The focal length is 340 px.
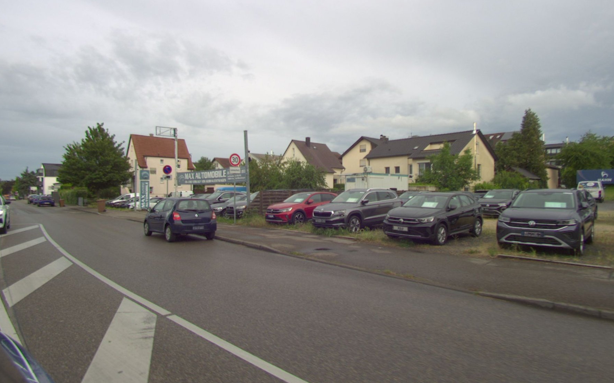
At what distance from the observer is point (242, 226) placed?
15527 millimetres

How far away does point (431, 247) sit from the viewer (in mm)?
9612

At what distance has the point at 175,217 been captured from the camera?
34.9 ft

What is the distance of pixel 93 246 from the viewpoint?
977 cm

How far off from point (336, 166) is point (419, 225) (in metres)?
46.3

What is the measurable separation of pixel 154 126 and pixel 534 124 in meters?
54.0

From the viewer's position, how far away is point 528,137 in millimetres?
53107

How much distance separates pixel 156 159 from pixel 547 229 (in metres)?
54.2

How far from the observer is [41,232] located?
1363 centimetres

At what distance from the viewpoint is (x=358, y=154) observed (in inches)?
2670

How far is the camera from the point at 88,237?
1202cm

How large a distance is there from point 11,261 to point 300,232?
841cm

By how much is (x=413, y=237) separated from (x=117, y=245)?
8.80 metres

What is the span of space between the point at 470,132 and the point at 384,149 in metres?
10.9

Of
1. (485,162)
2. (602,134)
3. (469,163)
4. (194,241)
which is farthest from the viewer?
(602,134)

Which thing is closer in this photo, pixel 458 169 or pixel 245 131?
pixel 245 131

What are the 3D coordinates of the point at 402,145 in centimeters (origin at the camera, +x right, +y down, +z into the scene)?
(1286, -605, 4696)

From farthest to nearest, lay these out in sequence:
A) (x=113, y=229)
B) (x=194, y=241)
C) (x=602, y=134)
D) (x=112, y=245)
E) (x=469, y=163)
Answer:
(x=602, y=134) > (x=469, y=163) > (x=113, y=229) > (x=194, y=241) > (x=112, y=245)

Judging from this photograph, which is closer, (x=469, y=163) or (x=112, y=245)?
(x=112, y=245)

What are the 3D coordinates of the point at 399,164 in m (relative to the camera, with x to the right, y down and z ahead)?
(11.87, -3.36, 44.61)

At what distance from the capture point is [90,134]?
37.9 m

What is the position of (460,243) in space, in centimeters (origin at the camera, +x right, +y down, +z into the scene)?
(441, 146, 1008)

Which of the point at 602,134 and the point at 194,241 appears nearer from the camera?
the point at 194,241
